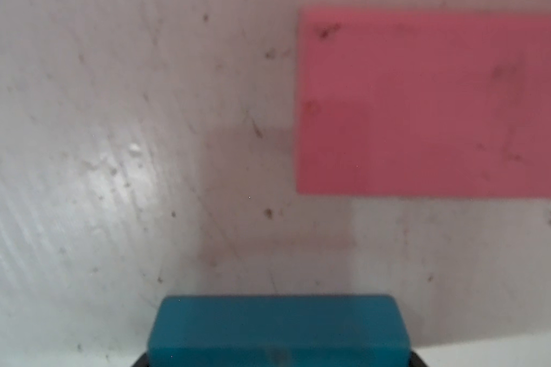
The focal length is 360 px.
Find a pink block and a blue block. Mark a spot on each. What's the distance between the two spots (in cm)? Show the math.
Pink block: at (446, 105), depth ≈ 5.9 cm
Blue block: at (258, 361), depth ≈ 8.5 cm
Gap in the image plane ≈ 6.1 cm
Depth gap = 8.5 - 5.9 = 2.6 cm
Distance = √(gap in the image plane² + depth gap²) = √(6.1² + 2.6²) = 6.6 cm
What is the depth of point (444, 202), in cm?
8.4
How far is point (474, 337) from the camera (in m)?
0.102
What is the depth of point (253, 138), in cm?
7.6
